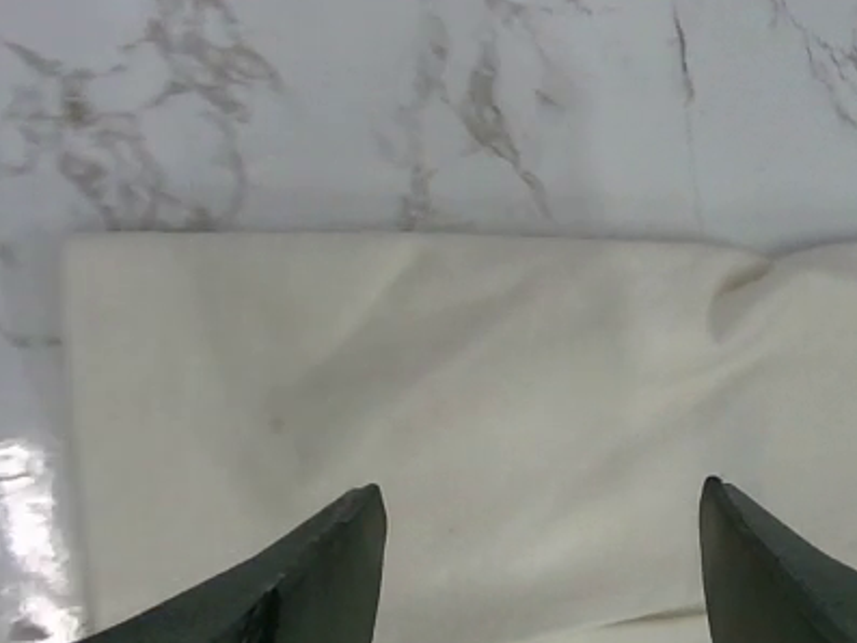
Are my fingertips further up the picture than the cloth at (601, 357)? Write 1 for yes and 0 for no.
0
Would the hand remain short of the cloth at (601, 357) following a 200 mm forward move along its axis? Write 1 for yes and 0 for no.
0
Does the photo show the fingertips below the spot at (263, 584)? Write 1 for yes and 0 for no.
0
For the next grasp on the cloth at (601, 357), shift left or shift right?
right
